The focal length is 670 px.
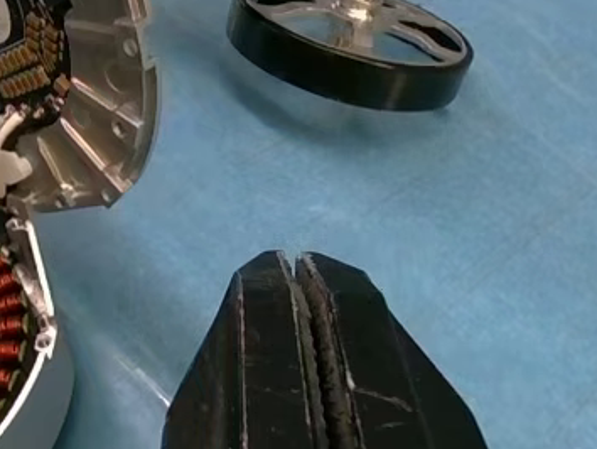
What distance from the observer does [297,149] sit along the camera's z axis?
8.94 inches

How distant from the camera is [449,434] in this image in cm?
6.8

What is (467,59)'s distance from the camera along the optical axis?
23.2 centimetres

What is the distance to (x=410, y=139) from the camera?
0.236m

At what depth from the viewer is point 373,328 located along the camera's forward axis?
0.079 metres

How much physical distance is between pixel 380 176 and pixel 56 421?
12.8 cm

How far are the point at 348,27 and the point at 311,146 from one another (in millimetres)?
52

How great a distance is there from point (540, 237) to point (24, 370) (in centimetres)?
15.2

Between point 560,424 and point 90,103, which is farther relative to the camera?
point 560,424

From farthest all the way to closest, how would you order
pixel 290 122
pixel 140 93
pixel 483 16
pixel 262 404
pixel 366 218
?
pixel 483 16, pixel 290 122, pixel 366 218, pixel 140 93, pixel 262 404

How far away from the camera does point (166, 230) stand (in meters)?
0.197

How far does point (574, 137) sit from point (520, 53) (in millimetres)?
52

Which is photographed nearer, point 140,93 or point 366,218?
point 140,93

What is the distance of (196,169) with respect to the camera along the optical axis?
0.216 meters

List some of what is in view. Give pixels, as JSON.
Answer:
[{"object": "white wire", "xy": [7, 125]}]

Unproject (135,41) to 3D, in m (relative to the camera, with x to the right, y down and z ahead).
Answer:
(-0.027, -0.030, 0.108)

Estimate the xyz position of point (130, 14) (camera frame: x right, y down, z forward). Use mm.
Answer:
(-27, -34, 106)

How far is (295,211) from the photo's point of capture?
0.208m
